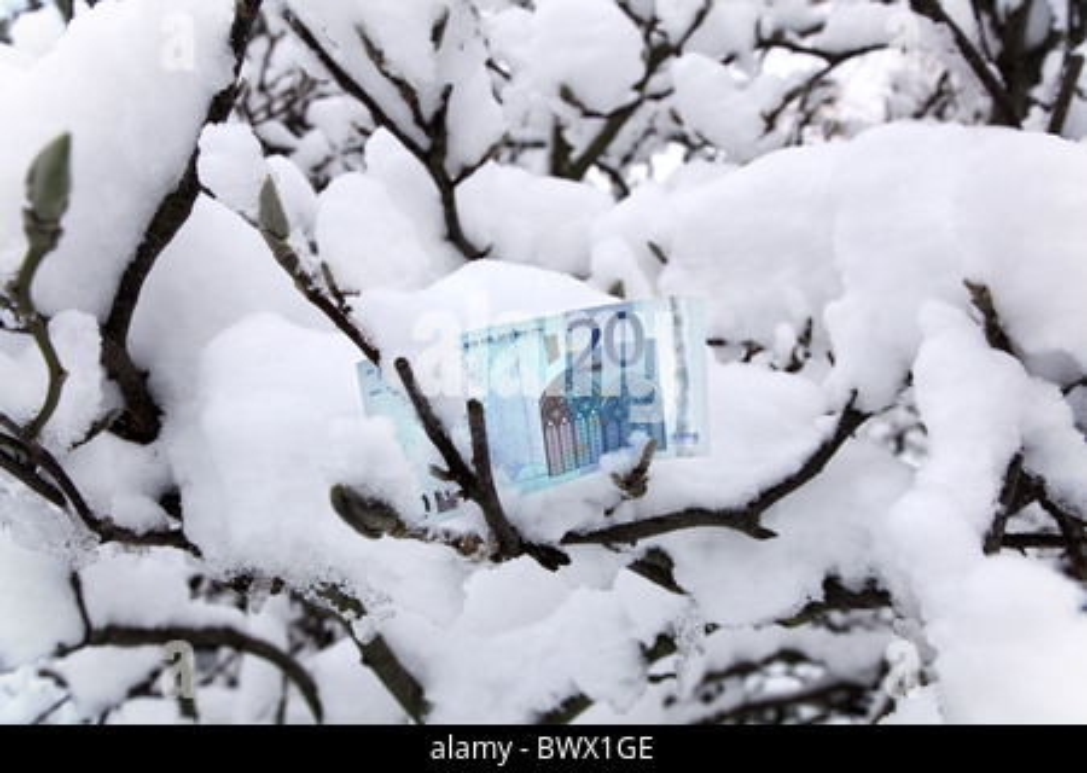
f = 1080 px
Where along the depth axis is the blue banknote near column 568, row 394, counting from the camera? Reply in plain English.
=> From the lens, the blue banknote near column 568, row 394 is about 41.9 cm away.
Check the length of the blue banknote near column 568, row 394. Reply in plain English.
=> The physical length of the blue banknote near column 568, row 394 comes to roughly 12.5 cm.
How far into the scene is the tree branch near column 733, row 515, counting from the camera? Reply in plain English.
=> By my estimate, the tree branch near column 733, row 515 is 46.9 cm from the camera.
